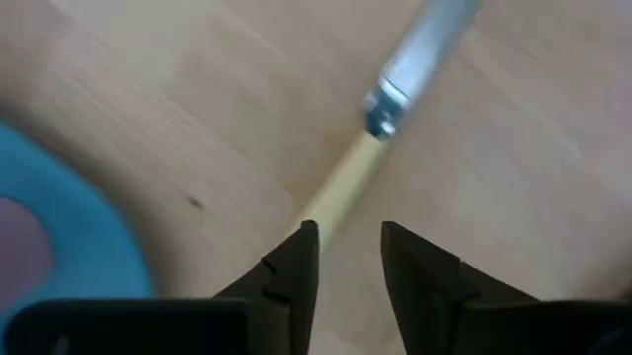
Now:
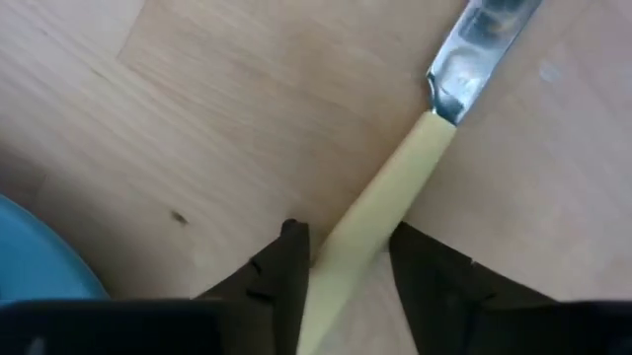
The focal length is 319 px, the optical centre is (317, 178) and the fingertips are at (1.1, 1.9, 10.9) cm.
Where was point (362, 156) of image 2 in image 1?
[322, 160]
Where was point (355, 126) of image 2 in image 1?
[316, 142]
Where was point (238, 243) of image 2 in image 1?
[236, 222]
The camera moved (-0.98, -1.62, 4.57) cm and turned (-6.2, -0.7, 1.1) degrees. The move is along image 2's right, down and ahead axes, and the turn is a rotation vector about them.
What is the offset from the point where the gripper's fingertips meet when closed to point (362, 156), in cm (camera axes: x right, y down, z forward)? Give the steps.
Match in image 1: (322, 160)
Lens distortion: small
Corrected for the turn = (322, 160) rotated by (6.2, 0.7, -1.1) degrees = (325, 125)
Shift in x = 325 - 362 = -37 px
Pixels from centre = 325 - 317 = 8 px
Depth = (focal length * move right - pixels from centre * move ahead) / shift = (319 * (-0.98) - 8 * 4.57) / (-37) = (-312.62 - 36.56) / (-37) = -349.18 / (-37) = 9.4 cm
Right of the camera = (x - centre x) * depth / focal length = (362 - 317) * 9.4 / 319 = 1.3 cm
Down from the camera = (y - centre y) * depth / focal length = (156 - 178) * 9.4 / 319 = -0.6 cm
Offset = (right, down, depth) - fingertips = (1.3, -0.6, 9.4) - (1.1, 1.9, 10.9) = (0.2, -2.5, -1.5) cm
Would closing now pinch that exact spot? no
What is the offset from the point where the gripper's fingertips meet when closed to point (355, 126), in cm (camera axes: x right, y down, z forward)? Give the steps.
Match in image 1: (316, 142)
Lens distortion: small
Corrected for the turn = (316, 142) rotated by (6.2, 0.7, -1.1) degrees = (319, 106)
Shift in x = 319 - 355 = -36 px
Pixels from centre = 319 - 317 = 2 px
Depth = (focal length * move right - pixels from centre * move ahead) / shift = (319 * (-0.98) - 2 * 4.57) / (-36) = (-312.62 - 9.14) / (-36) = -321.76 / (-36) = 8.9 cm
Right of the camera = (x - centre x) * depth / focal length = (355 - 317) * 8.9 / 319 = 1.1 cm
Down from the camera = (y - centre y) * depth / focal length = (126 - 178) * 8.9 / 319 = -1.5 cm
Offset = (right, down, depth) - fingertips = (1.1, -1.5, 8.9) - (1.1, 1.9, 10.9) = (0.0, -3.4, -2.0) cm
Would closing now pinch that exact spot? no
